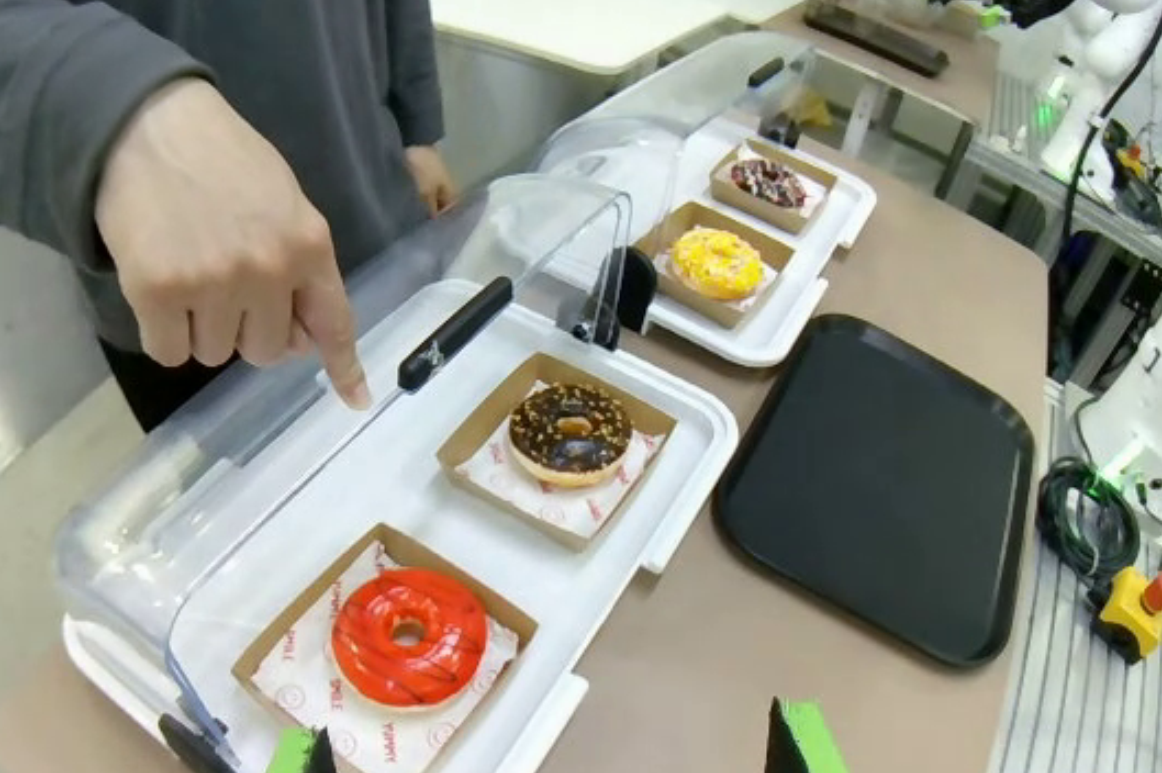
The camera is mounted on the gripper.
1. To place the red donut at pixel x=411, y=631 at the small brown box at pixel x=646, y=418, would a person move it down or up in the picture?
up
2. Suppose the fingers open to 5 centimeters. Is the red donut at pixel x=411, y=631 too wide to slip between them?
Yes
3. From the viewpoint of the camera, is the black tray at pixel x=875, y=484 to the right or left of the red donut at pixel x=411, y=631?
right
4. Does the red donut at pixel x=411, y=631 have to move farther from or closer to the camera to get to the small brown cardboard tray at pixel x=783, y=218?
farther
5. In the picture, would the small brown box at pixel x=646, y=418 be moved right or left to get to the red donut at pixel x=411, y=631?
left
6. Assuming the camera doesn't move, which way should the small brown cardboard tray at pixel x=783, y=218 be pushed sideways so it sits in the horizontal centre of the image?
left
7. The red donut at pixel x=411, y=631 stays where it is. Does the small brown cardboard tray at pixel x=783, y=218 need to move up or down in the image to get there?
down
